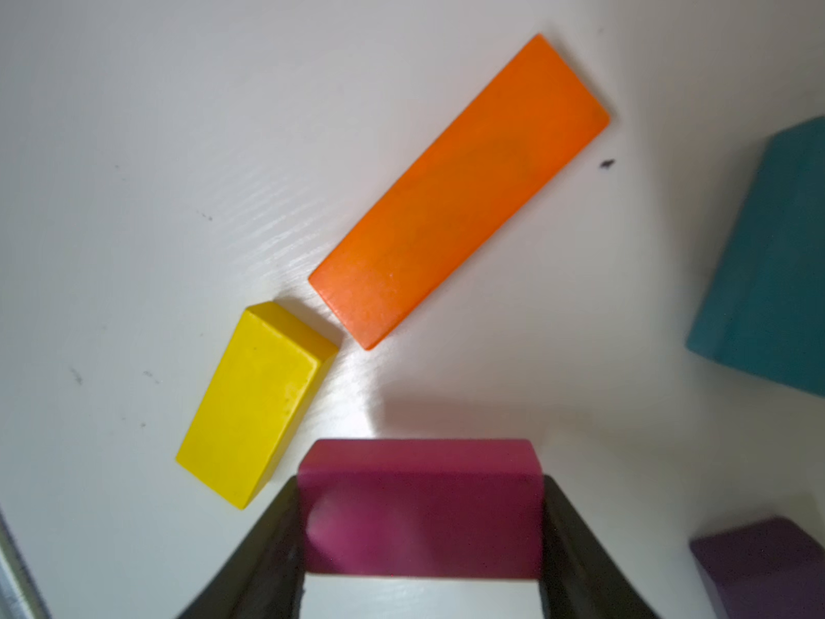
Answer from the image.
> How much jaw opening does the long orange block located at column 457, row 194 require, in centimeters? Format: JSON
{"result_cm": 2.7}
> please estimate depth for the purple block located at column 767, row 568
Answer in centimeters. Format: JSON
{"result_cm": 9.1}
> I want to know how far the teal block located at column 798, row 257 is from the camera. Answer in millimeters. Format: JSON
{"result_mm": 81}
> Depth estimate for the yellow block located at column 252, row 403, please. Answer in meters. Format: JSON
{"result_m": 0.105}
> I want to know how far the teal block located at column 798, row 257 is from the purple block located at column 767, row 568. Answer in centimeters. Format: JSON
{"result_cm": 7.5}
